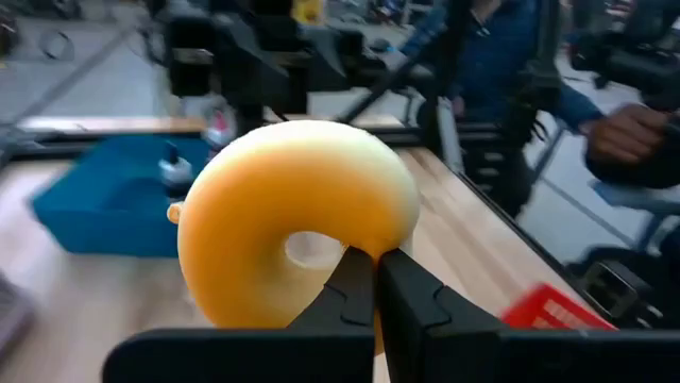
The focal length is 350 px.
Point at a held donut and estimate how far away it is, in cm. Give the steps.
Location: (294, 221)
Opposite edges: (188, 284), (384, 144)
Size in pixels = √((384 − 188)² + (284 − 144)²) = 241 px
Physical size ≈ 7.3 cm
Depth = focal length × physical size ÷ size in pixels = 350 × 7.3 ÷ 241 = 10.6 cm
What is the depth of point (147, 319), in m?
0.33
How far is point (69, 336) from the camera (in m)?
0.31
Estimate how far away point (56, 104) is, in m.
2.66
